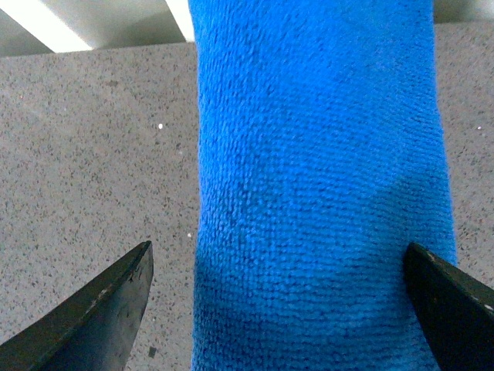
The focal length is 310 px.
Right now, the towel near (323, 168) is 3 centimeters from the gripper tips.
